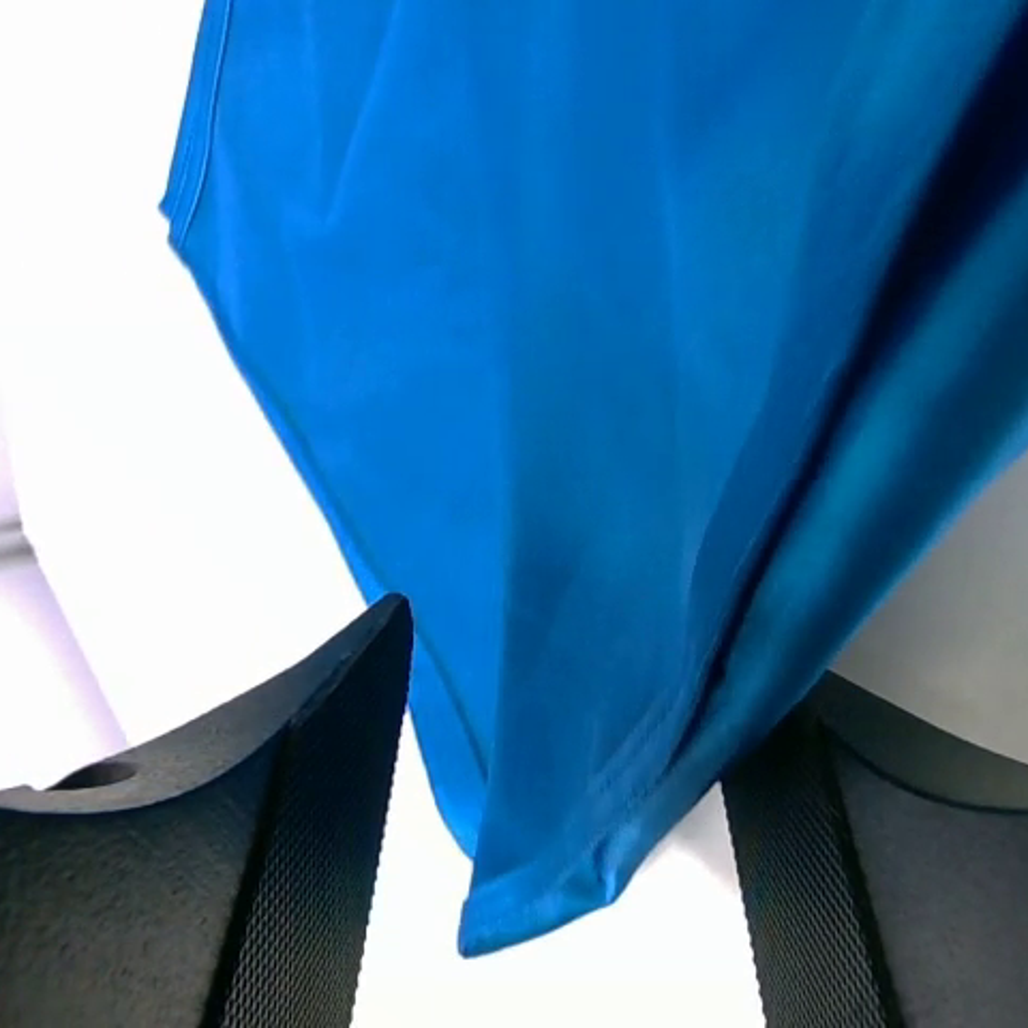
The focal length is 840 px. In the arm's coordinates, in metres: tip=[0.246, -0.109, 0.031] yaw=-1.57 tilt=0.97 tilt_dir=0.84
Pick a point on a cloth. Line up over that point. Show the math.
Cloth: at (641, 320)
Where the gripper would land: (625, 595)
Offset right in the image ≈ 0.004 m
Offset up in the image ≈ 0.052 m
Image right, in the arm's axes = (cos(yaw), sin(yaw)) = (cos(-1.57), sin(-1.57)) = (0.001, -1.000)
Image up, in the arm's axes = (-sin(yaw), cos(yaw)) = (1.000, 0.001)
Move = offset right × image right + offset up × image up = 0.004 × (0.001, -1.000) + 0.052 × (1.000, 0.001) = (0.052, -0.004) m
Goal = tip + move = (0.246, -0.109) + (0.052, -0.004) = (0.298, -0.113) m
Distance to move = √(0.052² + (-0.004)²) = 0.052 m
Already lined up (within 0.02 m)? 0.052 ≥ 0.02, so no
